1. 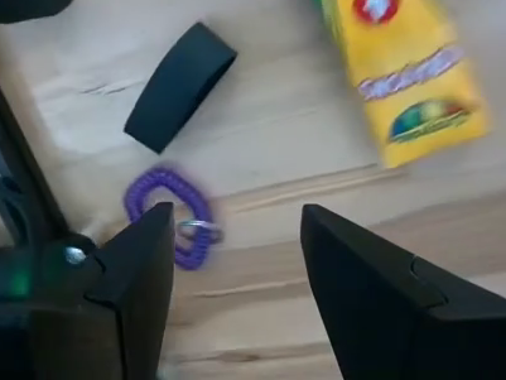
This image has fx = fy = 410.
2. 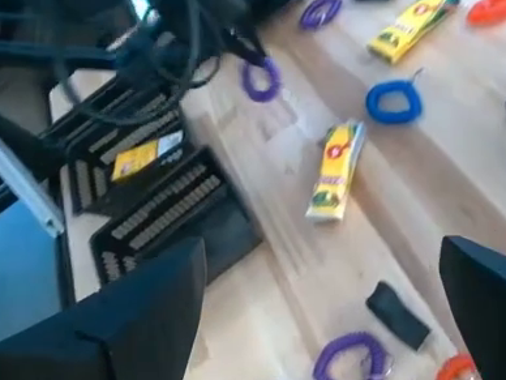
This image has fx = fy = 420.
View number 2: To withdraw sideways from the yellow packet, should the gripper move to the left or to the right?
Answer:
left
